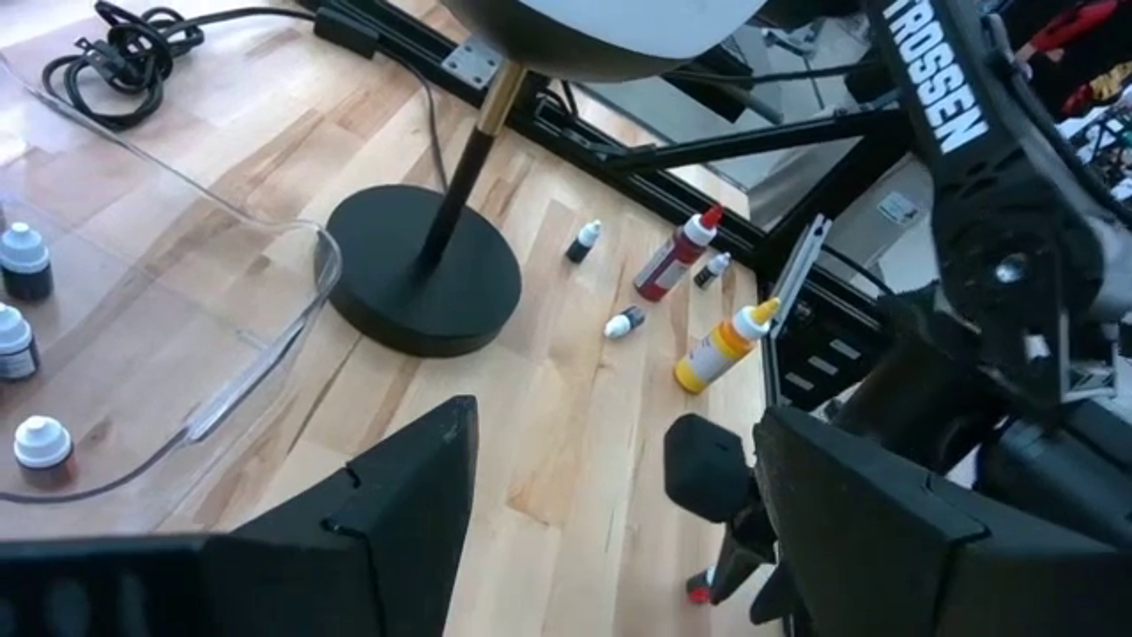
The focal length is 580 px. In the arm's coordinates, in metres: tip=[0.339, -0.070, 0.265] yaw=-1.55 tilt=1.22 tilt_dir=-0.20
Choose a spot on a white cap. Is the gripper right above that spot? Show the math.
White cap: pixel (41, 432)
Going straight down, the gripper lands: below the picture
Offset right in the picture ≈ -0.148 m
Offset up in the picture ≈ 0.077 m
Picture right, in the arm's axes = (cos(yaw), sin(yaw)) = (cos(-1.55), sin(-1.55)) = (0.021, -1.000)
Picture up, in the arm's axes = (-sin(yaw), cos(yaw)) = (1.000, 0.021)
Move = offset right × picture right + offset up × picture up = -0.148 × (0.021, -1.000) + 0.077 × (1.000, 0.021) = (0.074, 0.150) m
New position = tip + move = (0.339, -0.070) + (0.074, 0.150) = (0.413, 0.080) m
Distance to move = √(0.074² + 0.150²) = 0.167 m
Lined up (within 0.02 m)? 0.167 ≥ 0.02, so no
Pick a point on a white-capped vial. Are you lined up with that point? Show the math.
White-capped vial: pixel (25, 259)
Going straight down, the gripper lands: below the picture
Offset right in the picture ≈ -0.202 m
Offset up in the picture ≈ 0.160 m
Picture right, in the arm's axes = (cos(yaw), sin(yaw)) = (cos(-1.55), sin(-1.55)) = (0.021, -1.000)
Picture up, in the arm's axes = (-sin(yaw), cos(yaw)) = (1.000, 0.021)
Move = offset right × picture right + offset up × picture up = -0.202 × (0.021, -1.000) + 0.160 × (1.000, 0.021) = (0.156, 0.205) m
New position = tip + move = (0.339, -0.070) + (0.156, 0.205) = (0.495, 0.135) m
Distance to move = √(0.156² + 0.205²) = 0.258 m
Lined up (within 0.02 m)? 0.258 ≥ 0.02, so no
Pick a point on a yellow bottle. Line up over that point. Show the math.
Yellow bottle: pixel (726, 345)
Going straight down, the gripper lands: below the picture
Offset right in the picture ≈ 0.235 m
Offset up in the picture ≈ 0.270 m
Picture right, in the arm's axes = (cos(yaw), sin(yaw)) = (cos(-1.55), sin(-1.55)) = (0.021, -1.000)
Picture up, in the arm's axes = (-sin(yaw), cos(yaw)) = (1.000, 0.021)
Move = offset right × picture right + offset up × picture up = 0.235 × (0.021, -1.000) + 0.270 × (1.000, 0.021) = (0.275, -0.229) m
New position = tip + move = (0.339, -0.070) + (0.275, -0.229) = (0.614, -0.299) m
Distance to move = √(0.275² + (-0.229)²) = 0.358 m
Lined up to begin with (within 0.02 m)? 0.358 ≥ 0.02, so no
